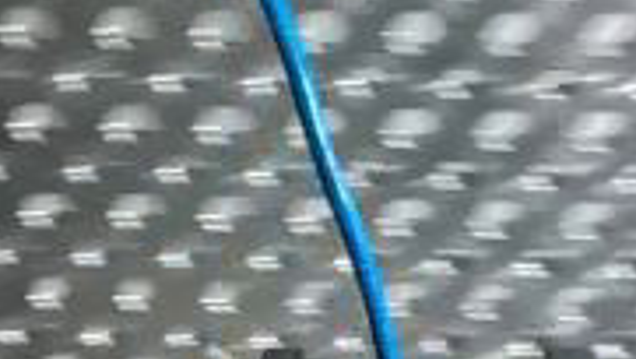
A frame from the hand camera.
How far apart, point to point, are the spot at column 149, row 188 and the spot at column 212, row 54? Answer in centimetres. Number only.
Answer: 3.3
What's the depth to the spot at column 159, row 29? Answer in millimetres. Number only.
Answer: 223
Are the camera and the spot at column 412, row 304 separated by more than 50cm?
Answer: No.
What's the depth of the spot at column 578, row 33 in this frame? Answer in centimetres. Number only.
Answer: 21.0
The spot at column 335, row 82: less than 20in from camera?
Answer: Yes.
